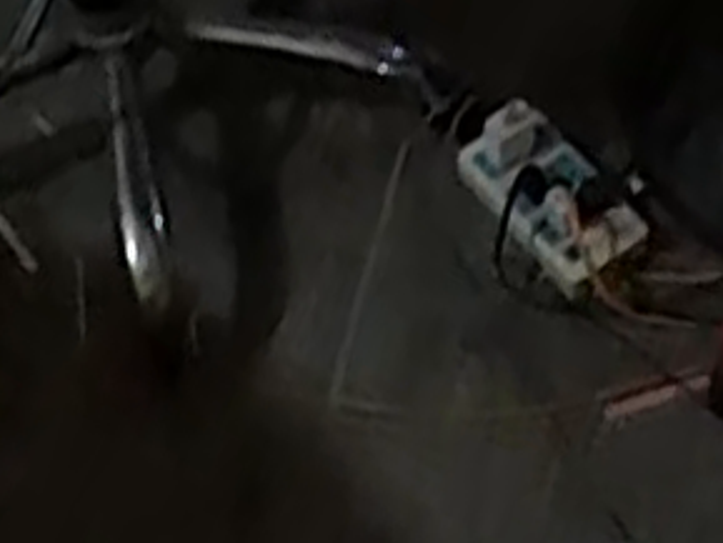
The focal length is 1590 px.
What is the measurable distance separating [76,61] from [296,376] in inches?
14.55

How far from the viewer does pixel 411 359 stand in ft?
5.166

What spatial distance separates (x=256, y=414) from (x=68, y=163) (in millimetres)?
315

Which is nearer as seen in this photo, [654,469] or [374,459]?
[654,469]

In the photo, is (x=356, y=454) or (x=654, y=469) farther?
(x=356, y=454)

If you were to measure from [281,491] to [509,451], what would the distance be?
0.753ft

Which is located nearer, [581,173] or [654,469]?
[654,469]

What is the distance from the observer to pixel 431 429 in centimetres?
157.4

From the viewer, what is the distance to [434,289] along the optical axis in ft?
5.146

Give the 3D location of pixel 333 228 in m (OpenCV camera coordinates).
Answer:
(-0.026, -0.041, 1.581)

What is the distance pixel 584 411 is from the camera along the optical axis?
1537 mm

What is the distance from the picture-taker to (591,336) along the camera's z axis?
1.552 meters

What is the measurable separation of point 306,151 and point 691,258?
393 mm

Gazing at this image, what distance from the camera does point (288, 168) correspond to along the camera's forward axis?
158.5 centimetres

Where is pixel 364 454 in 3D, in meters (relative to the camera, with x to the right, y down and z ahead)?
(0.002, 0.182, 1.579)

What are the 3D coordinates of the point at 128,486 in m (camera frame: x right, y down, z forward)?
(-0.228, 0.212, 1.575)

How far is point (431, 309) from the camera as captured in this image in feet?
5.120

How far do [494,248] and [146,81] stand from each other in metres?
0.375

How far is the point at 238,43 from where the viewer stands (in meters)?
1.580

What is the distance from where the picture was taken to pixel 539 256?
5.193 feet

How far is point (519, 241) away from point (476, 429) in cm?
19.2
